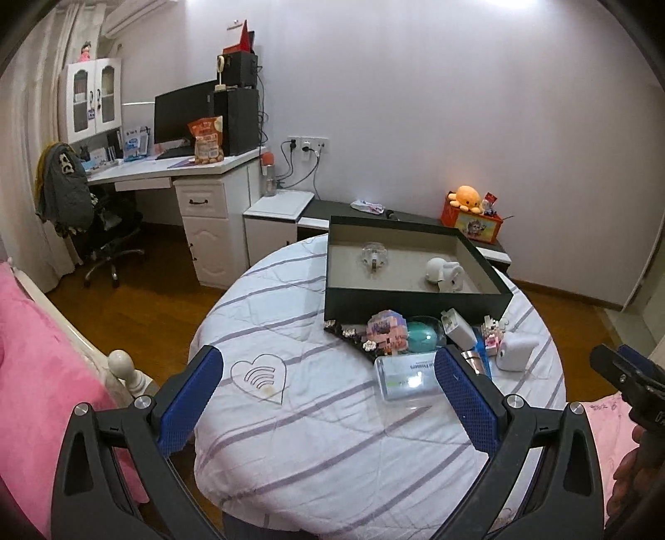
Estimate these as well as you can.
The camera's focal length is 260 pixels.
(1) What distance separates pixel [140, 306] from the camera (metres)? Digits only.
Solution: 1.235
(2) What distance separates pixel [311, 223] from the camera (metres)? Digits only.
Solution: 1.265
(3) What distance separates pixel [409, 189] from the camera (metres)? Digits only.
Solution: 1.409
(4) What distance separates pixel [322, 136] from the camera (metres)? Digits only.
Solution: 1.322
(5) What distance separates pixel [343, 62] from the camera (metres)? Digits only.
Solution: 1.039
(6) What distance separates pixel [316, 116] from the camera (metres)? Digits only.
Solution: 1.257
